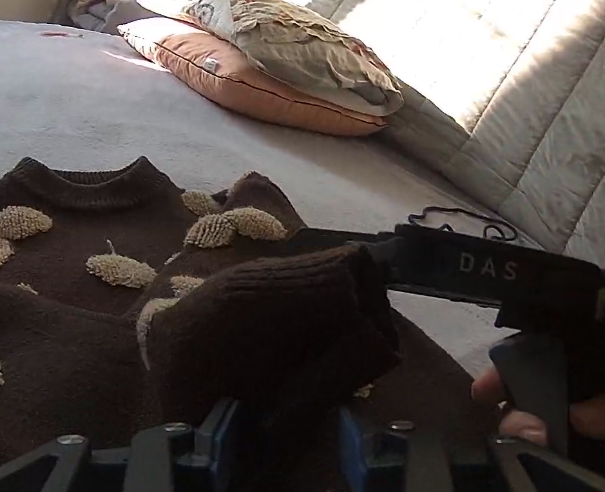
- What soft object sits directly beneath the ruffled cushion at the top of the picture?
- Pillow
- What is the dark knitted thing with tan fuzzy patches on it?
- A brown sweater
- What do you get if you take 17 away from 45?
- Taking 17 away from 45 leaves 28.
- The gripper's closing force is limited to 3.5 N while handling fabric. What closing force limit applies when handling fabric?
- The closing force is limited to 3.5 N.
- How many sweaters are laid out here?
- Just one
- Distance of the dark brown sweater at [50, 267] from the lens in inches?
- 10.8 inches
